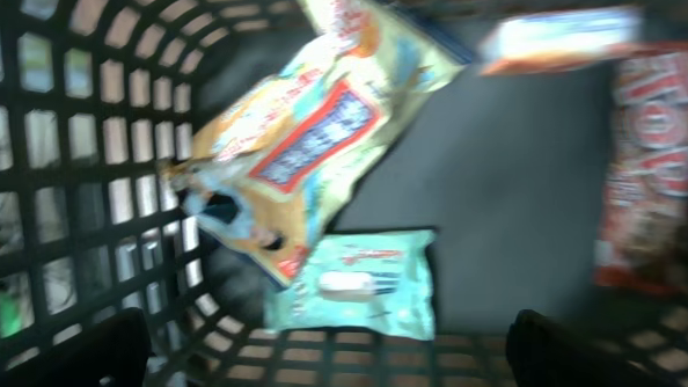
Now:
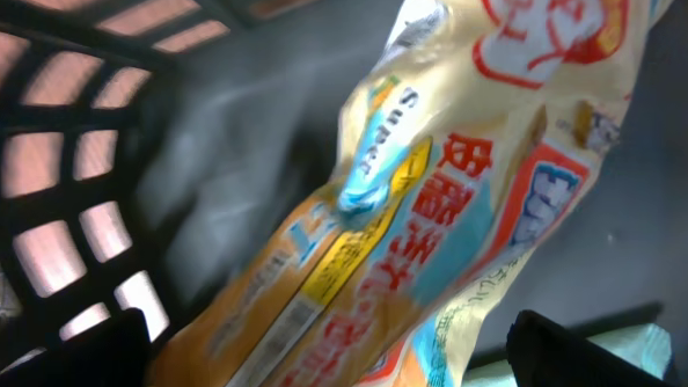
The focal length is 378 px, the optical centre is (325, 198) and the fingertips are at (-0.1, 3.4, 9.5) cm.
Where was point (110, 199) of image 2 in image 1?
[190, 84]
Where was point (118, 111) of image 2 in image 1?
[208, 46]
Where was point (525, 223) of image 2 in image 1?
[342, 112]
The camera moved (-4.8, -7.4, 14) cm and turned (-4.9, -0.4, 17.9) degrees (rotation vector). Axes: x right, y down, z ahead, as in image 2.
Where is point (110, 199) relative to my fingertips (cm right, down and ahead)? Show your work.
In image 1: (190, 84)
Lens distortion: small
Without the rotation = (190, 84) rotated by (4.9, 0.4, -17.9) degrees = (155, 97)
Disparity in y = 97 - 199 = -102 px
Pixels from centre = 97 - 198 = -101 px
Depth = (focal length · move down - pixels from centre · move ahead) / disparity = (378 · (-7.4) - (-101) · 14) / (-102) = (-2797.2 - (-1414)) / (-102) = -1383.2 / (-102) = 13.6 cm
Right of the camera = (x - centre x) · depth / focal length = (110 - 325) · 13.6 / 378 = -7.7 cm
Down from the camera = (y - centre y) · depth / focal length = (199 - 198) · 13.6 / 378 = 0.0 cm
Offset = (right, down, depth) - fingertips = (-7.7, 0.0, 13.6) - (-0.1, 3.4, 9.5) = (-7.6, -3.4, 4.1) cm
Would closing now pinch that exact spot? no
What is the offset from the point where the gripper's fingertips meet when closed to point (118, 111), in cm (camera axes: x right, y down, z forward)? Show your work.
In image 1: (208, 46)
Lens distortion: small
Without the rotation = (208, 46) rotated by (4.9, 0.4, -17.9) degrees = (159, 53)
Disparity in y = 53 - 111 = -58 px
Pixels from centre = 53 - 198 = -145 px
Depth = (focal length · move down - pixels from centre · move ahead) / disparity = (378 · (-7.4) - (-145) · 14) / (-58) = (-2797.2 - (-2030)) / (-58) = -767.2 / (-58) = 13.2 cm
Right of the camera = (x - centre x) · depth / focal length = (118 - 325) · 13.2 / 378 = -7.2 cm
Down from the camera = (y - centre y) · depth / focal length = (111 - 198) · 13.2 / 378 = -3.0 cm
Offset = (right, down, depth) - fingertips = (-7.2, -3.0, 13.2) - (-0.1, 3.4, 9.5) = (-7.1, -6.4, 3.7) cm
Would closing now pinch that exact spot? no
